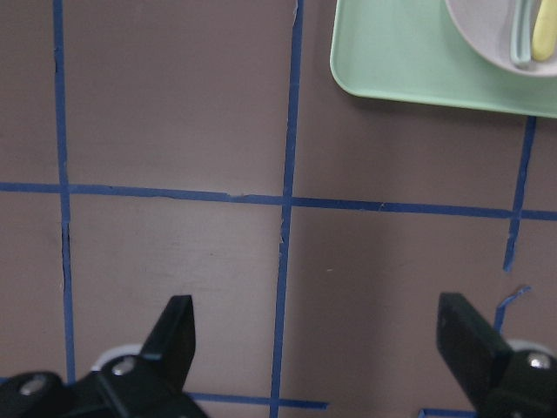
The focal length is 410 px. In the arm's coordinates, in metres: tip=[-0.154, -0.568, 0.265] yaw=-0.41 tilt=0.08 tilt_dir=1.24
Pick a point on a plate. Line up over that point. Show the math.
Plate: at (482, 21)
Spot straight below the gripper: (304, 211)
Gap right in the picture ≈ 0.173 m
Gap up in the picture ≈ 0.183 m
Picture right, in the arm's axes = (cos(yaw), sin(yaw)) = (cos(-0.41), sin(-0.41)) = (0.917, -0.399)
Picture up, in the arm's axes = (-sin(yaw), cos(yaw)) = (0.399, 0.917)
Move = gap right × picture right + gap up × picture up = 0.173 × (0.917, -0.399) + 0.183 × (0.399, 0.917) = (0.232, 0.099) m
New position = tip + move = (-0.154, -0.568) + (0.232, 0.099) = (0.078, -0.469) m
Distance to move = √(0.232² + 0.099²) = 0.252 m
Lined up before moving (within 0.02 m)? 0.252 ≥ 0.02, so no
